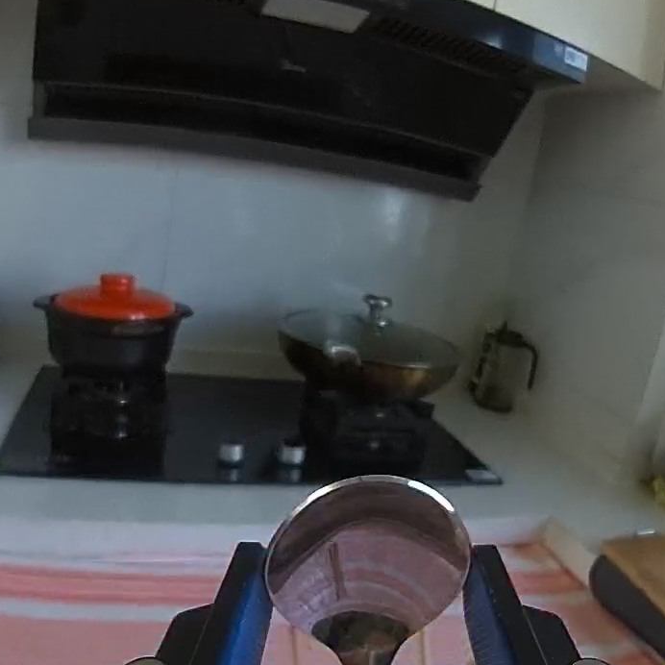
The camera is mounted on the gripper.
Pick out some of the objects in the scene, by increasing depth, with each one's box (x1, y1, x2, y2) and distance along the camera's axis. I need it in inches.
- black pot: [34, 295, 193, 379], 30.7 in
- black pot: [278, 294, 459, 403], 34.2 in
- glass kettle: [468, 321, 539, 413], 50.5 in

